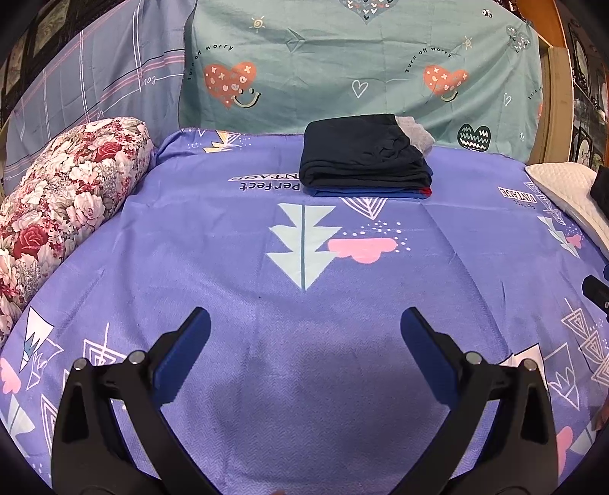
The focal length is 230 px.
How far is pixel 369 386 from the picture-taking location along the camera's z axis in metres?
0.153

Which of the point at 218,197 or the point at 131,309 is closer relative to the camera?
the point at 131,309

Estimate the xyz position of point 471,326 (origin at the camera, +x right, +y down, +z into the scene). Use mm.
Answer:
(167, 84, 180)

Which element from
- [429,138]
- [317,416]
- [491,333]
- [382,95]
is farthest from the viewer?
[382,95]

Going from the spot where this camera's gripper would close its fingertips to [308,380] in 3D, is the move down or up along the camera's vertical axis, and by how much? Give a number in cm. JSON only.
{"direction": "down", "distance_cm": 7.3}

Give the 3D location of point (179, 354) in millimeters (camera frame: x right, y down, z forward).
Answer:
(-48, 43, 74)

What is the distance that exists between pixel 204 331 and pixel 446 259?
0.281 metres

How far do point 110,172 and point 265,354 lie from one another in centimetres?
48.2

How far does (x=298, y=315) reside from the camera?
0.693 feet

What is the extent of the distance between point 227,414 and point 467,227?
15.69 inches

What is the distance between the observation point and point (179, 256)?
27.8cm

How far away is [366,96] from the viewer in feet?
1.661

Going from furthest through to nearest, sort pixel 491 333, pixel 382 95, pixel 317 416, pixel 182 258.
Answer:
pixel 382 95 → pixel 182 258 → pixel 491 333 → pixel 317 416

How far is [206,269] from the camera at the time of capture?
260 mm

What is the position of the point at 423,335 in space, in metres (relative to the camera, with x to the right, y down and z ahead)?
(0.051, 0.039, 0.085)

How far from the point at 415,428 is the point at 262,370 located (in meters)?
0.130

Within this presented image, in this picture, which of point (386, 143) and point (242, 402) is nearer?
point (242, 402)

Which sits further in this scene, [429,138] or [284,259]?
[429,138]

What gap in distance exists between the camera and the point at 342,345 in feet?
0.606

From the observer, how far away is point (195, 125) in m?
0.580

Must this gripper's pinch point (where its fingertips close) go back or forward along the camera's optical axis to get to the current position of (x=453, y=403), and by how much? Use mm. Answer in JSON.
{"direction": "back", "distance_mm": 78}

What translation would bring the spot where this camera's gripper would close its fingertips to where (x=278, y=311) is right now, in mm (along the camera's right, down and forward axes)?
(-24, 30, 85)

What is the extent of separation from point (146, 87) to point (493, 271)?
867 millimetres

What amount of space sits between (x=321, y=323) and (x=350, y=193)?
0.770 ft

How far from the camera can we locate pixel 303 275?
0.254 metres

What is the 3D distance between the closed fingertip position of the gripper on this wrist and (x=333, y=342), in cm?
8.1

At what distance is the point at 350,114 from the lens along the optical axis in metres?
0.540
